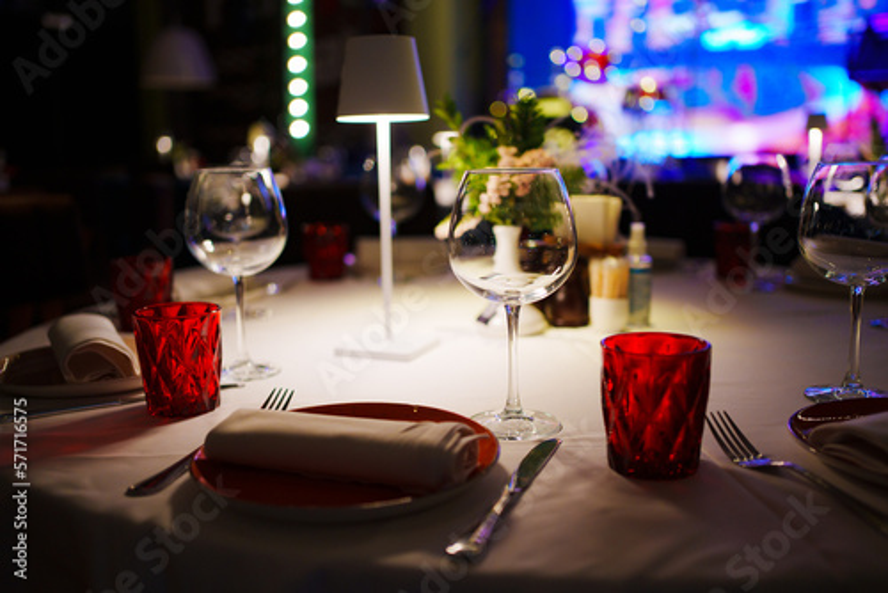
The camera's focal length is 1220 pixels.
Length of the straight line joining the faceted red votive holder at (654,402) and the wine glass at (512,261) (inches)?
7.0 inches
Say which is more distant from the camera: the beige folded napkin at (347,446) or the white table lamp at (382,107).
The white table lamp
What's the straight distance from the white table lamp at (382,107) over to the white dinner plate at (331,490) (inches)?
24.5 inches
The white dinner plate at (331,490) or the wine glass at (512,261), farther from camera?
The wine glass
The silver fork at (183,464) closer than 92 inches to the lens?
Yes
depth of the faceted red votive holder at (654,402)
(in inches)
36.1 inches
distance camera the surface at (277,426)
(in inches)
35.9 inches
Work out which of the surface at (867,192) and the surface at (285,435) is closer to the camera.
The surface at (285,435)
